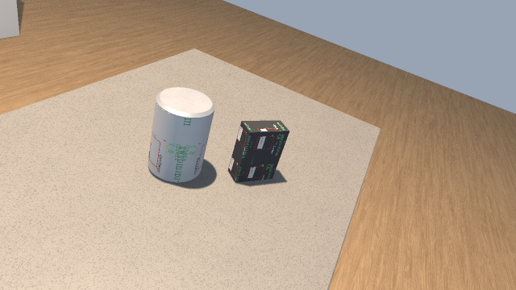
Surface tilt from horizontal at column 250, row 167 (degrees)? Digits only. 90
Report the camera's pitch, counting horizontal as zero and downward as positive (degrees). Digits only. 32
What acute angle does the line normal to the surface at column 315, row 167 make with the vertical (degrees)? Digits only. 0
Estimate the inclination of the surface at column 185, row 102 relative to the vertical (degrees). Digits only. 90
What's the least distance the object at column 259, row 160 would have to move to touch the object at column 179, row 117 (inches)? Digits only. 1.6
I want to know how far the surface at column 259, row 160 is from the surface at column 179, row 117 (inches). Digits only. 5.5
